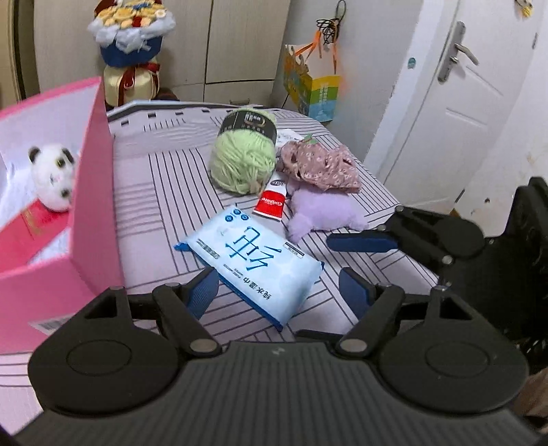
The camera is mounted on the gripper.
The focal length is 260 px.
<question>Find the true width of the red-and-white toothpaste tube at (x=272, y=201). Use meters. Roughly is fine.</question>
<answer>Around 0.03 meters, I'd say.</answer>
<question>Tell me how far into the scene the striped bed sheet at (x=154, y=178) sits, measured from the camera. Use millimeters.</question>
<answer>Approximately 294 millimeters.</answer>
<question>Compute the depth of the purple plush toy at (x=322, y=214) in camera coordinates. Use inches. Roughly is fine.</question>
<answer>11 inches.</answer>
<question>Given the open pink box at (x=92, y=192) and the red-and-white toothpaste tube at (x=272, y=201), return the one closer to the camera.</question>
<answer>I'd say the open pink box.</answer>
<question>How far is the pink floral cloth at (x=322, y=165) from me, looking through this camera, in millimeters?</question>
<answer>It's roughly 268 millimeters from the lens.</answer>
